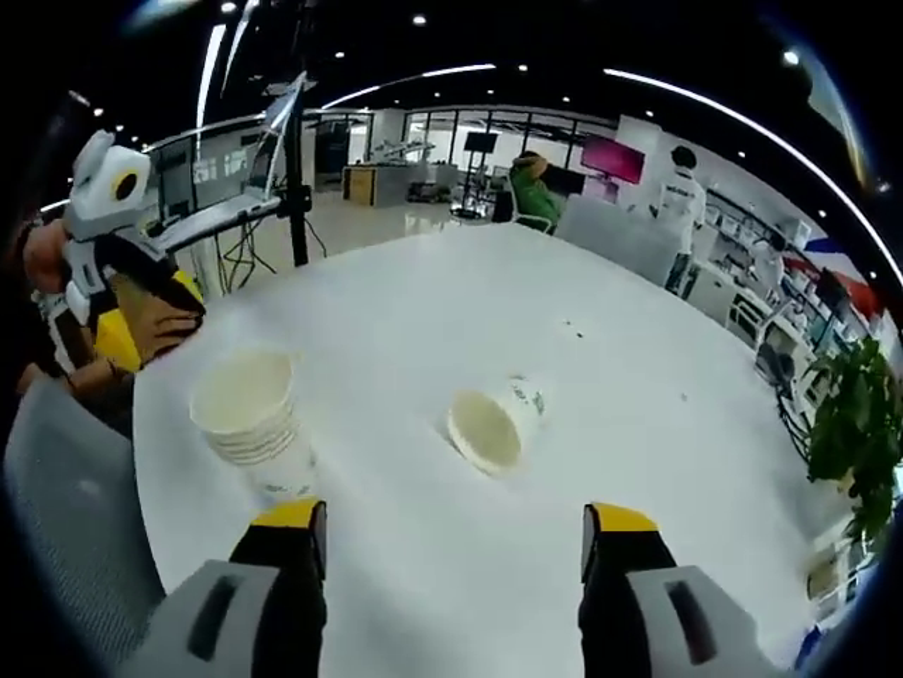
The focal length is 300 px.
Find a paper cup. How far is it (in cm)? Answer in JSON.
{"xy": [494, 423], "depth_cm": 22.2}
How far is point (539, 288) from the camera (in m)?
0.561
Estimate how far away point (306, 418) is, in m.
0.259
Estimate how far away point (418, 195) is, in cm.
440.1
